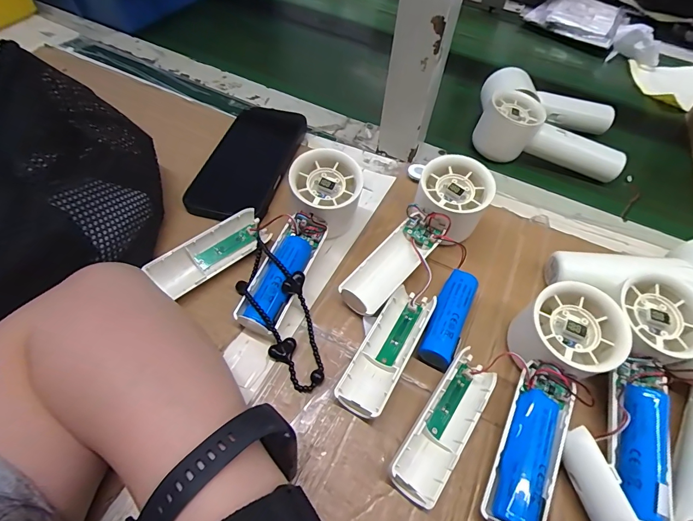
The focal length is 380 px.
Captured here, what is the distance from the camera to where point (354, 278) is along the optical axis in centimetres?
28.1

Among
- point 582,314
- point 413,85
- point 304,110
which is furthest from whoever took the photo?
point 304,110

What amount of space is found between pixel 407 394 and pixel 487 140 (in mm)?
288

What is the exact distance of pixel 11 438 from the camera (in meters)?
0.180

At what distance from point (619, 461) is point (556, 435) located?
0.037 m

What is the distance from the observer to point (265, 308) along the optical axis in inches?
10.43

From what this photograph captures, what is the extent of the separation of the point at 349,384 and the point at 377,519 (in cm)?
7.5

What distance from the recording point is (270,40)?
0.851 metres

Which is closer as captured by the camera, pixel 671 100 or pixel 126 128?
pixel 126 128

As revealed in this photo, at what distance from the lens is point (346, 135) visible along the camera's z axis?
417 mm

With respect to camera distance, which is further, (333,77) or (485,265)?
(333,77)

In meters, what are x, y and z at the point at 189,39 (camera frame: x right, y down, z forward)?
(-0.270, -0.379, 0.651)

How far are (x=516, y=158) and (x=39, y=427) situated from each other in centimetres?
45.3

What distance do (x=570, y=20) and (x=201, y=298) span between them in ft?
2.239

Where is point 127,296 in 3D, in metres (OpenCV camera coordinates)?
(-0.131, 0.022, 0.227)

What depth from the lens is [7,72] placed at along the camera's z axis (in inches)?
9.37

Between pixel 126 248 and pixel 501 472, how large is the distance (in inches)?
11.31

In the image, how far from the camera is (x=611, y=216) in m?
0.367

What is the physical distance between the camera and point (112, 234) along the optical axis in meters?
0.263

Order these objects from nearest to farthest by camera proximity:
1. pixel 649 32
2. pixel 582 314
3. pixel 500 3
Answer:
pixel 582 314 → pixel 649 32 → pixel 500 3

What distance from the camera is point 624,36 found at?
0.564 metres

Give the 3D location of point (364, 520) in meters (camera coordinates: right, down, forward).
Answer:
(0.010, 0.147, 0.214)
